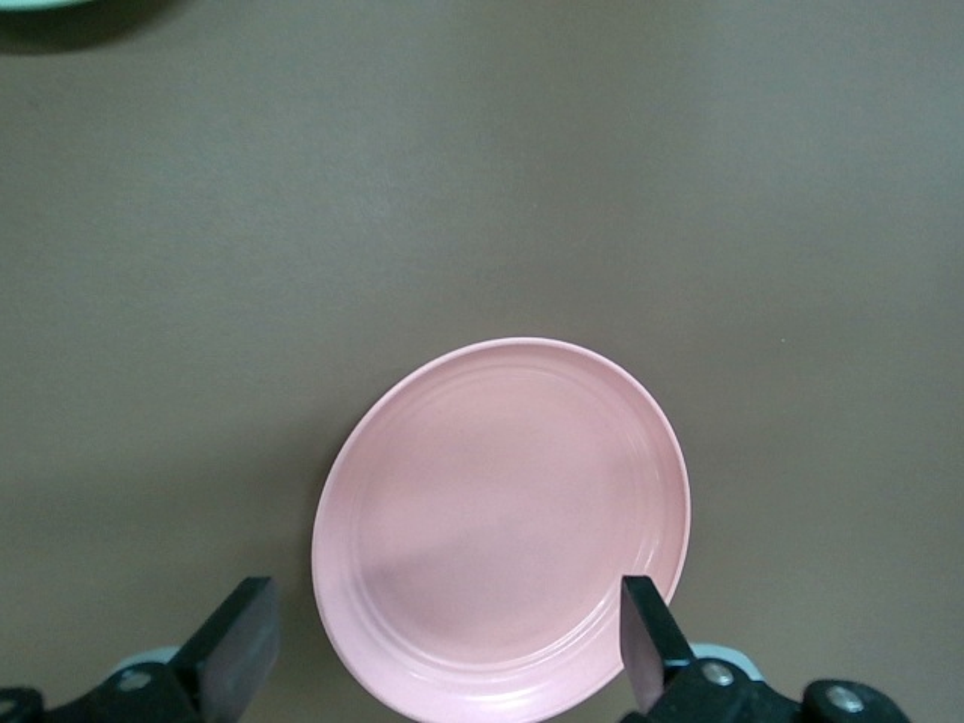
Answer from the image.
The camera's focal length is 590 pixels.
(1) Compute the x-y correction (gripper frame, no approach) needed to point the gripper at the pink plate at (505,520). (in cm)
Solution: 2.0 cm to the right; 3.2 cm down
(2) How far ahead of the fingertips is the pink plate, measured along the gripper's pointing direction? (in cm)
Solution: 14.5 cm
